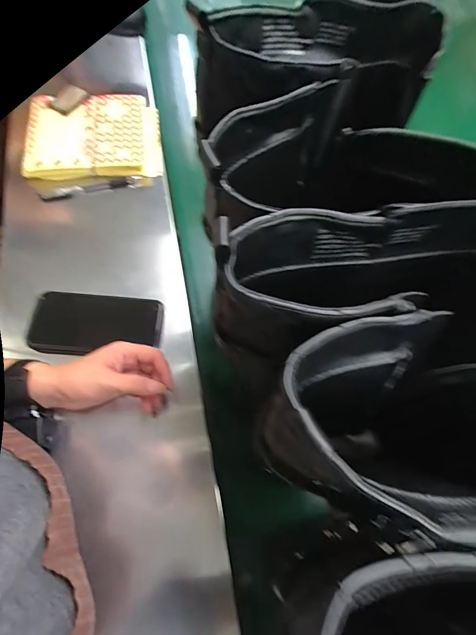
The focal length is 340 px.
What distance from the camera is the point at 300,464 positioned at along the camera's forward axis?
0.540 ft

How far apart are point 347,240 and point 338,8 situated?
0.181 meters

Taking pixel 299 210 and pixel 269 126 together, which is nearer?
pixel 299 210

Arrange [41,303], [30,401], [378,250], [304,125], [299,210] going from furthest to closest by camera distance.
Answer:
1. [41,303]
2. [30,401]
3. [304,125]
4. [378,250]
5. [299,210]

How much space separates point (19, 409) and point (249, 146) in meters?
0.351

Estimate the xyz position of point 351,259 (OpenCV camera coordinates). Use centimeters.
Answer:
(6.5, -3.3, 19.5)

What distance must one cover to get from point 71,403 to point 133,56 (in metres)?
0.573

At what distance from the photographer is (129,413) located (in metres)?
0.702

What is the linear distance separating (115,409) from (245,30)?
1.353ft

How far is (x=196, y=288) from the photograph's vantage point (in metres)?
0.520

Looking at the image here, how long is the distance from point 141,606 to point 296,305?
56.8cm

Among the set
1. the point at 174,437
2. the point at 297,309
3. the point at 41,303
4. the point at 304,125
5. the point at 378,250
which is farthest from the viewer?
the point at 174,437

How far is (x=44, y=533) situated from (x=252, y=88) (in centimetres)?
35.6

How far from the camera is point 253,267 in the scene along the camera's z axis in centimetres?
18.0

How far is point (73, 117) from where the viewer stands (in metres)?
0.534

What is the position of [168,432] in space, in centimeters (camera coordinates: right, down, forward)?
(-14.3, 23.7, 70.3)

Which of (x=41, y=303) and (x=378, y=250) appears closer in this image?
(x=378, y=250)

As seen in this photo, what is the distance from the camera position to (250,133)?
0.648 ft

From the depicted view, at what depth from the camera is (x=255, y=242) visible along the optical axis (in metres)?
0.168

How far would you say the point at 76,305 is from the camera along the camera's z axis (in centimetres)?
45.9

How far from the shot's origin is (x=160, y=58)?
64.8 centimetres

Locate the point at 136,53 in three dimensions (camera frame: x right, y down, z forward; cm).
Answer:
(-17.1, -44.4, 57.3)
